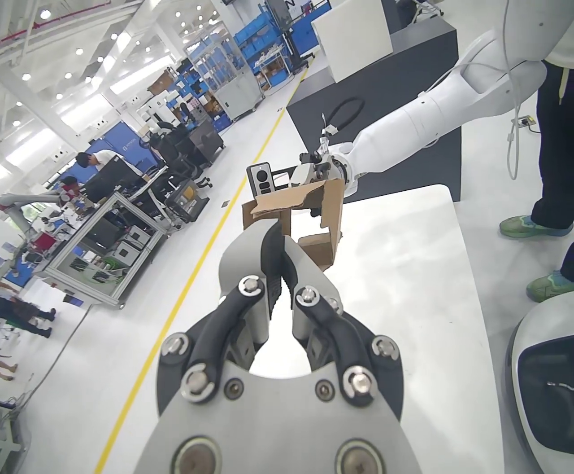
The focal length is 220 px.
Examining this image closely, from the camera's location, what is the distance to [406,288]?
1.584 ft

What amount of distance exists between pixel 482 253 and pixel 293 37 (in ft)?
25.938

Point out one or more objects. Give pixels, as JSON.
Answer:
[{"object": "carton", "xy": [333, 217]}]

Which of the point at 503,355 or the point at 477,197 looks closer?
the point at 503,355

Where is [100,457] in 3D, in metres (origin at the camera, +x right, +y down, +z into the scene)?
(-1.360, 1.644, 1.405)

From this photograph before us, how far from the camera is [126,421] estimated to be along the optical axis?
4.923ft

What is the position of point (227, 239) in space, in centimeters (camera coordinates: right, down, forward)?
(-55.8, 0.3, 229.8)

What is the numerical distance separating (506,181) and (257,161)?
2.799m

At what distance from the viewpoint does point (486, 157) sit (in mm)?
1323

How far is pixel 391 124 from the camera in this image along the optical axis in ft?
1.312

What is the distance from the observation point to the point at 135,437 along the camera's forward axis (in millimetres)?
1377

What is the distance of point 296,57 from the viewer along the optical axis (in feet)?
19.268

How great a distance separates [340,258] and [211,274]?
167.5 centimetres

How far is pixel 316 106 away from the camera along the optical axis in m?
1.027

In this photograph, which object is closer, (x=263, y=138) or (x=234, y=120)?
(x=263, y=138)

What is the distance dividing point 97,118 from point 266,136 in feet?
21.858

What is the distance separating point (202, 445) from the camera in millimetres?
51
